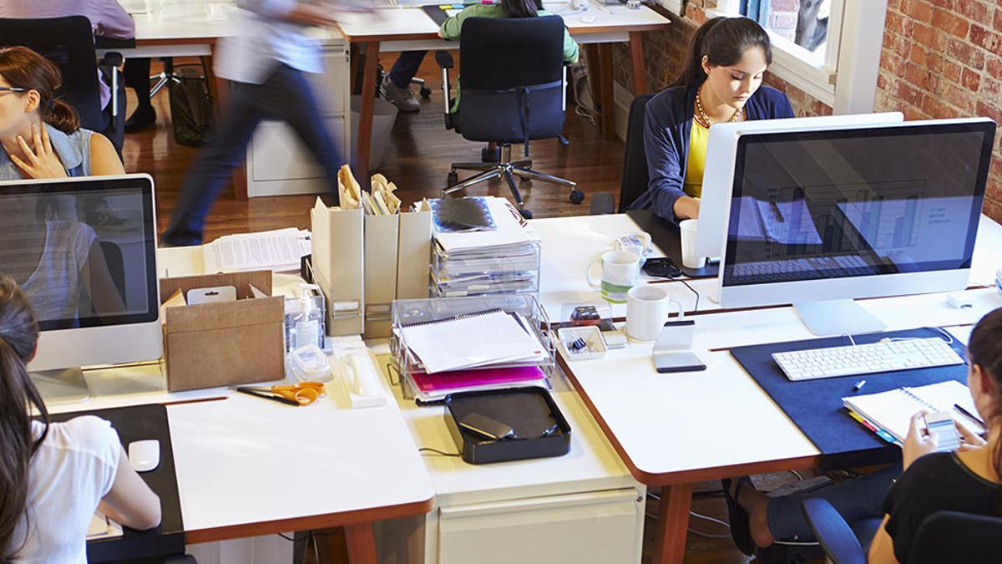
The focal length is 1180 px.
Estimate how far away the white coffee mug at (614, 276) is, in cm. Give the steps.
Endpoints: (587, 276), (640, 276)
Physical span ≈ 12.4 cm
Span in pixels = 640 - 587 = 53 px
Depth = focal length × physical span / span in pixels = 1180 × 12.4 / 53 = 276.1 cm
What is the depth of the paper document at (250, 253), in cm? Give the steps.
Endpoints: (203, 256), (310, 247)
Physical span ≈ 25.5 cm
Span in pixels = √((310 - 203)² + (256 - 247)²) = 107 px
Depth = focal length × physical span / span in pixels = 1180 × 25.5 / 107 = 281.2 cm
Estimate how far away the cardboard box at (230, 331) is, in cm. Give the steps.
Endpoints: (161, 331), (284, 331)
Physical span ≈ 23.5 cm
Span in pixels = 284 - 161 = 123 px
Depth = focal length × physical span / span in pixels = 1180 × 23.5 / 123 = 225.4 cm
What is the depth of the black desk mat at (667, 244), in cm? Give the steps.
Endpoints: (638, 210), (710, 277)
Physical span ≈ 25.7 cm
Span in pixels = √((710 - 638)² + (277 - 210)²) = 98 px
Depth = focal length × physical span / span in pixels = 1180 × 25.7 / 98 = 309.4 cm
